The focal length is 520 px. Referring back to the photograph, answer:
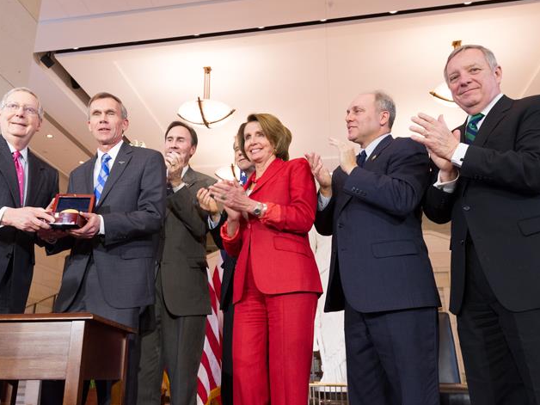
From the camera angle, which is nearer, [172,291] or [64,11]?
[172,291]

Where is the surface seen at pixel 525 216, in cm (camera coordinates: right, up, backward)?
(83, -4, -174)

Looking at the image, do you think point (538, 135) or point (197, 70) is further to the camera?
point (197, 70)

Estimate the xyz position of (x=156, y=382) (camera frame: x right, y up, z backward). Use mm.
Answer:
(-518, -823, -2378)

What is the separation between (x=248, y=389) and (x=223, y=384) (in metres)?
0.67

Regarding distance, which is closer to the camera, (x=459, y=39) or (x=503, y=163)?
(x=503, y=163)

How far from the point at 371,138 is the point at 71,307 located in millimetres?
1445

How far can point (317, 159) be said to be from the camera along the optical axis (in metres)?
2.23

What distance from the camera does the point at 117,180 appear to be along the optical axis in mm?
2171

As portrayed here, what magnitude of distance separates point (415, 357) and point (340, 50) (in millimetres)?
4785

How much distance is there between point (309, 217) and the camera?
220 centimetres

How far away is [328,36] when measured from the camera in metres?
5.78

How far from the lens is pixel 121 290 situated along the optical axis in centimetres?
196

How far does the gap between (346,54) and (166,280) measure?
444cm

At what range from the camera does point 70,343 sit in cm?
154

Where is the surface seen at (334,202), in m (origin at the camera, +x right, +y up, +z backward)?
(0.29, 0.00, -2.38)

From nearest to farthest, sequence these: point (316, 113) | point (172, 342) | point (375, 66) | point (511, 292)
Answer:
point (511, 292) → point (172, 342) → point (375, 66) → point (316, 113)

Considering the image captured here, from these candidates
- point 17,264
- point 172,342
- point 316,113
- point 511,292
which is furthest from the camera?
point 316,113

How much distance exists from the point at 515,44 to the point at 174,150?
4758mm

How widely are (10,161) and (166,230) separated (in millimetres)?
822

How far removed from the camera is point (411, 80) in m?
6.75

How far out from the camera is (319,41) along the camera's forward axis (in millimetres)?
5893

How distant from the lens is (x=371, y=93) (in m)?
2.39
